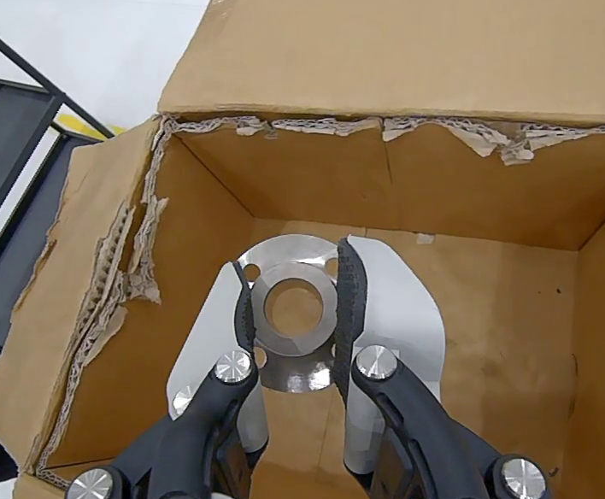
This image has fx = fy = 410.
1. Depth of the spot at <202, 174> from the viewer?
33.3 cm from the camera.
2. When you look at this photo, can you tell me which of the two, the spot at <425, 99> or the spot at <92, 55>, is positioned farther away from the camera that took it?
The farther one is the spot at <92, 55>.
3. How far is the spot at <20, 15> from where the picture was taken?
Close to 205.6 cm.
